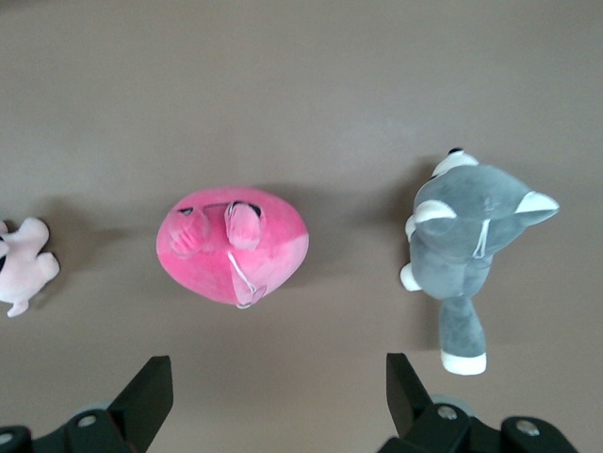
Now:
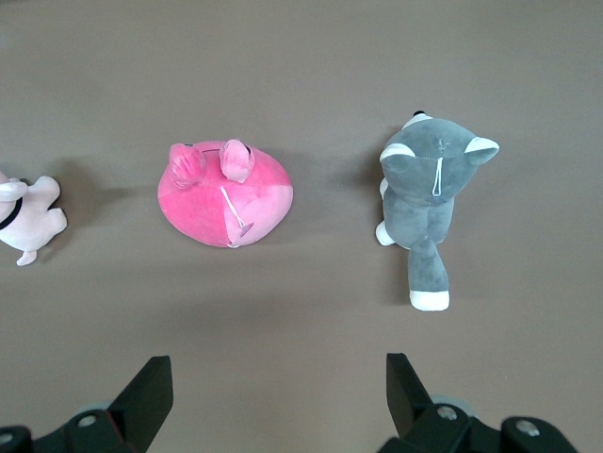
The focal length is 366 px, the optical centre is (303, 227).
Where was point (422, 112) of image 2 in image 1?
[460, 150]
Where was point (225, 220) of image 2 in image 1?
[234, 286]
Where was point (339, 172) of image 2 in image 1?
[359, 208]
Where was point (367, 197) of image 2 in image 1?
[391, 236]
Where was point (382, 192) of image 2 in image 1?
[409, 233]
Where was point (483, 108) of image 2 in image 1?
[527, 133]
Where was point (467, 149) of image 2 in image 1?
[519, 209]
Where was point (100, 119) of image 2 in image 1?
[87, 152]
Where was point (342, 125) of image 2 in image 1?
[362, 155]
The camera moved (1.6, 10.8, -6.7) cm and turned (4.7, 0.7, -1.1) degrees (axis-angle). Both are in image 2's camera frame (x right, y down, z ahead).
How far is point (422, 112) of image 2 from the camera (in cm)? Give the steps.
Match in image 1: (460, 150)
Lens distortion: small
With the camera's turn undone = (460, 150) rotated by (-4.7, -0.7, 1.1) degrees = (454, 184)
Parallax in y = 184 − 112 = 72 px
Pixels from centre = 184 − 227 = -43 px
Depth = (focal length × move down − pixels from centre × move ahead) ÷ parallax = (366 × 10.8 − (-43) × (-6.7)) ÷ 72 = (3952.8 − 288.1) ÷ 72 = 3664.7 ÷ 72 = 50.9 cm
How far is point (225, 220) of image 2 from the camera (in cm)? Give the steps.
Match in image 1: (234, 286)
Lens distortion: small
With the camera's turn undone = (234, 286) rotated by (-4.7, -0.7, 1.1) degrees = (227, 316)
Parallax in y = 316 − 220 = 96 px
Pixels from centre = 316 − 227 = 89 px
Depth = (focal length × move down − pixels from centre × move ahead) ÷ parallax = (366 × 10.8 − 89 × (-6.7)) ÷ 96 = (3952.8 − (-596.3)) ÷ 96 = 4549.1 ÷ 96 = 47.4 cm
